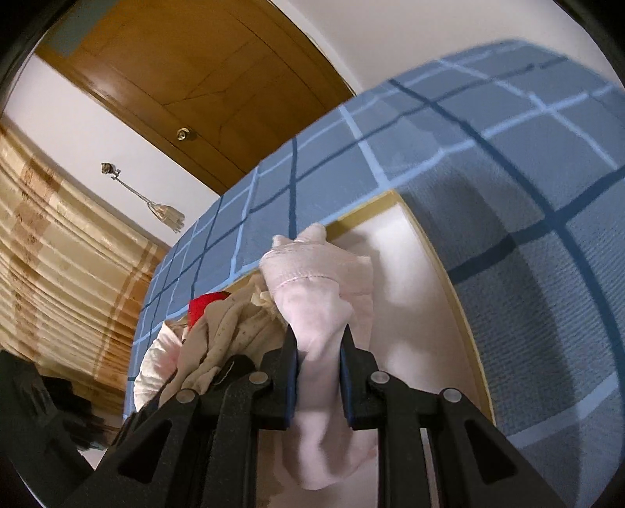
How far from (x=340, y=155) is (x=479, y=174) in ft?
0.57

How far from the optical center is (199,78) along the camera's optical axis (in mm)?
744

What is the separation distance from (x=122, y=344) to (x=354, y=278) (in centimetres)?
197.3

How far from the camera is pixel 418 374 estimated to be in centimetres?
11.4

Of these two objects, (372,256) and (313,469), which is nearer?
(313,469)

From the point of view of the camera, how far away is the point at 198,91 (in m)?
0.79

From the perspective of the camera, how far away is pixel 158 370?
0.592ft

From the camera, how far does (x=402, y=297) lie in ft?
0.47

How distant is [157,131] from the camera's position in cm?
82.3

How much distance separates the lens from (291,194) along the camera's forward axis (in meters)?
0.29

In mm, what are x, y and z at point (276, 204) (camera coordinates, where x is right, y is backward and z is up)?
(-52, -309, 87)

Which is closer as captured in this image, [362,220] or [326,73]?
[362,220]

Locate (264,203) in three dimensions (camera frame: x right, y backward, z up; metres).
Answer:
(-0.073, -0.332, 0.095)

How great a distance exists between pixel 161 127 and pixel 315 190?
109.3cm

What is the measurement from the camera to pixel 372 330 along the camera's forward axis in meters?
0.14

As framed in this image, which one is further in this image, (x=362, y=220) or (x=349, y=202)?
(x=349, y=202)

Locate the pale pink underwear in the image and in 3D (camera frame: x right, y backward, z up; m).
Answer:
[316,313], at (0.001, -0.102, -0.019)

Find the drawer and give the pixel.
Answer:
(430, 252)

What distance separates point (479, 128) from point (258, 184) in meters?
0.35
